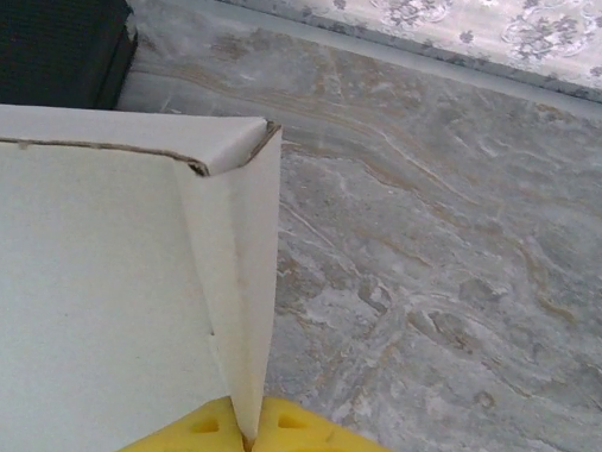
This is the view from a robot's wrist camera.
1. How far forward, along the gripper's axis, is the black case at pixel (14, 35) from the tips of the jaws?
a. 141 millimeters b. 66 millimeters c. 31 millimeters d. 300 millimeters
d
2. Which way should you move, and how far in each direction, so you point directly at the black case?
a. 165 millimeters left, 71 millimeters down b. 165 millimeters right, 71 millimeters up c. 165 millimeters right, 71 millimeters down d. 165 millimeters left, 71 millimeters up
d
